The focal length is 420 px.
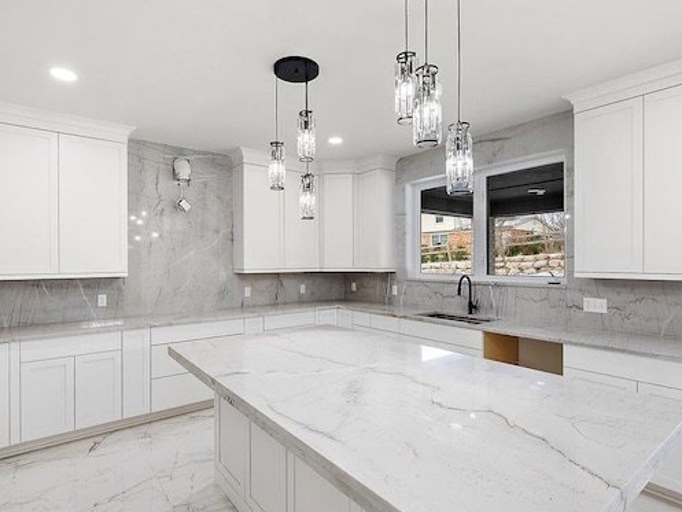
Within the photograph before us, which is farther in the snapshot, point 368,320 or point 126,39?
point 368,320

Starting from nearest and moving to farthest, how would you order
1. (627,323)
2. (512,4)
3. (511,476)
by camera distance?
1. (511,476)
2. (512,4)
3. (627,323)

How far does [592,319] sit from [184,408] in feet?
11.0

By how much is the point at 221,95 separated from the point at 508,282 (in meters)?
2.77

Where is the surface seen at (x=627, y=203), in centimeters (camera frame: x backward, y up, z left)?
(-269, 32, -179)

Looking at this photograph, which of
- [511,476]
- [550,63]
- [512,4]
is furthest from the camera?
[550,63]

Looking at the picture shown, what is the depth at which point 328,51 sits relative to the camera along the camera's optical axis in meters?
2.30

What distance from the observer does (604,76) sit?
2645mm

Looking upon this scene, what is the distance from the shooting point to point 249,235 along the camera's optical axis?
169 inches

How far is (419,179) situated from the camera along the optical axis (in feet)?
14.8

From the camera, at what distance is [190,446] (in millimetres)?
2968

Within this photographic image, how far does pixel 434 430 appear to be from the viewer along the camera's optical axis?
119 centimetres

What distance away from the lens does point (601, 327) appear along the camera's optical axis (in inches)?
121

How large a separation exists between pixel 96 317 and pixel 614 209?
4.06m

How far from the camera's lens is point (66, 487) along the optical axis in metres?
2.41

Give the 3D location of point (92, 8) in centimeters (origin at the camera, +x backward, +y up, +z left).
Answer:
(-189, 111, 112)

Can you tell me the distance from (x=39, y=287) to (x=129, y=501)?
6.55 ft

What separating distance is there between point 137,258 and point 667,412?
3.87m

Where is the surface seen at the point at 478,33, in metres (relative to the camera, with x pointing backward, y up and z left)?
(-2.17, 1.12, -0.69)

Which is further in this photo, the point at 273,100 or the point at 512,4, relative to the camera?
the point at 273,100

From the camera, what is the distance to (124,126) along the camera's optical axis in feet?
11.3

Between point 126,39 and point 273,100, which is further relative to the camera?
point 273,100

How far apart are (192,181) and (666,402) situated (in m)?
3.99
